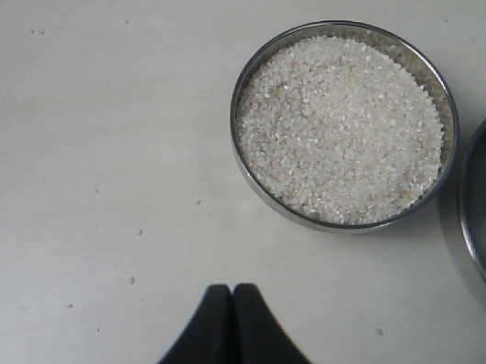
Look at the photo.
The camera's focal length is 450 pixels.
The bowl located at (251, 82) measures 13.7 cm across.
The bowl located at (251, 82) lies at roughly 29.3 cm from the camera.
